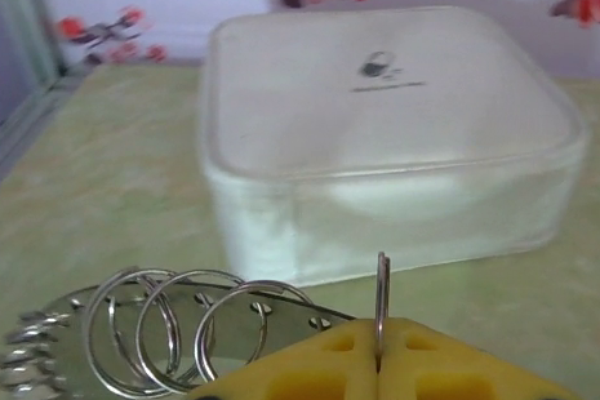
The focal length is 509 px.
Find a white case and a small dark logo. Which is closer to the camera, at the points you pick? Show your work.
White case: at (385, 123), depth ≈ 32.9 cm
Small dark logo: at (375, 63), depth ≈ 38.9 cm
Compare the depths: 32.9 < 38.9
Closer: white case
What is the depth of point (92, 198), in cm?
39.3
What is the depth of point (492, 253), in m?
0.36
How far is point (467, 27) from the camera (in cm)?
44.4
